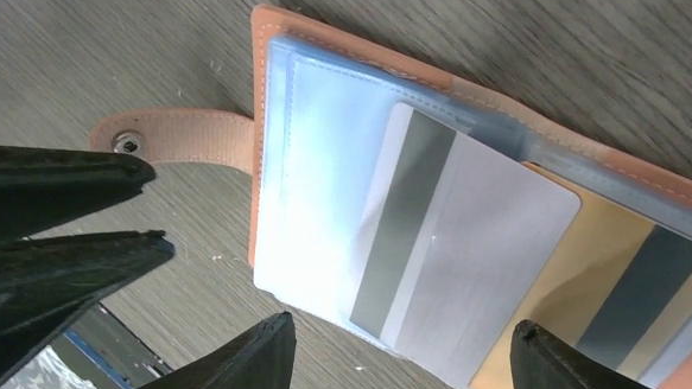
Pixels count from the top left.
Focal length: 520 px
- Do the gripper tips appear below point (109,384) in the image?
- no
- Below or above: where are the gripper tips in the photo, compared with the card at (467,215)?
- below
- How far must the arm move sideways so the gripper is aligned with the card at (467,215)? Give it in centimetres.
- right: 2 centimetres
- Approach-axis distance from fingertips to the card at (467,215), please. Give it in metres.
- approx. 0.02 metres
